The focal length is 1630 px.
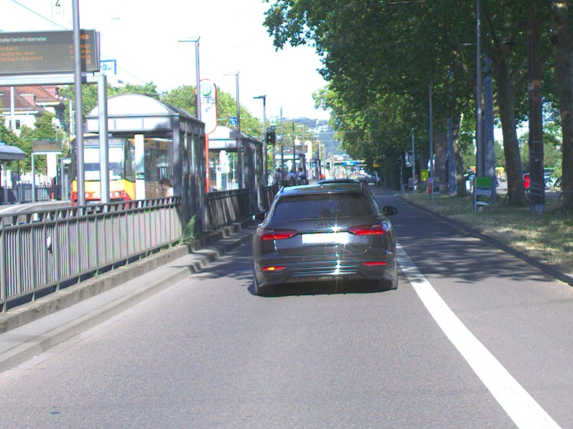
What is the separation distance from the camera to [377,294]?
2109 cm

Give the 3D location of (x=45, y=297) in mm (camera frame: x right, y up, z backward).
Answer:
(-2562, -884, -17450)

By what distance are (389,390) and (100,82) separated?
12921mm

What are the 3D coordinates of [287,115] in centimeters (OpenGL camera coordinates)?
(5, 453, -7498)

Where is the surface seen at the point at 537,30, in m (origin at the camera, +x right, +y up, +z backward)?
(8.87, 6.49, -57.27)

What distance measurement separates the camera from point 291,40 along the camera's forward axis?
44.6 m

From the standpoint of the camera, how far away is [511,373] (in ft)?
40.9

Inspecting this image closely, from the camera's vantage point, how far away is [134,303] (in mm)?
19734

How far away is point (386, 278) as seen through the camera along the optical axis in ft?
65.5

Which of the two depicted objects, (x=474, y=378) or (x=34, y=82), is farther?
(x=34, y=82)

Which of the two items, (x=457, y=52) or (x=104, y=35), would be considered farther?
(x=457, y=52)

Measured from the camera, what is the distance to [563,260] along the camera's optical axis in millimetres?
24344

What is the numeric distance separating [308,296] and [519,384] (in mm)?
9343

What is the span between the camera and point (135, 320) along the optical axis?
18.5 metres

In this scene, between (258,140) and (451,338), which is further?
(258,140)

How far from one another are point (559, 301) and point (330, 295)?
3279mm

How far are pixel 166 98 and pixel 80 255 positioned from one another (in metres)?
12.9

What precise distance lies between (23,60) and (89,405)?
13.2 m

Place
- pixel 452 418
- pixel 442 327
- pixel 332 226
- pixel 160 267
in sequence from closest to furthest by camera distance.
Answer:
1. pixel 452 418
2. pixel 442 327
3. pixel 332 226
4. pixel 160 267

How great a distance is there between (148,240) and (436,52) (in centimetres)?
4748

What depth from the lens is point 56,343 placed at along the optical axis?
1477cm

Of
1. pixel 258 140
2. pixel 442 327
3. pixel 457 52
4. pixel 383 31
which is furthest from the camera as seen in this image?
pixel 457 52

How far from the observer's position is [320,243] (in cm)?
1995
